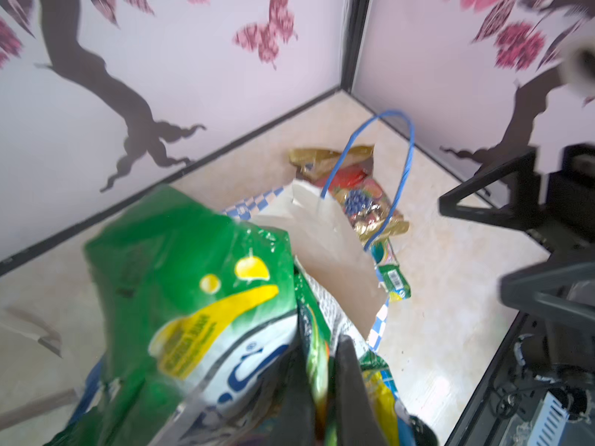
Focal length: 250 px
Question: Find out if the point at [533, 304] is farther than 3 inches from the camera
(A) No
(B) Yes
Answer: B

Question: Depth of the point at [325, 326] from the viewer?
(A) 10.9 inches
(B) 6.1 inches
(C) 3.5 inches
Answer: C

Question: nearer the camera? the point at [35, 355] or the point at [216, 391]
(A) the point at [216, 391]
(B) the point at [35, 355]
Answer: A

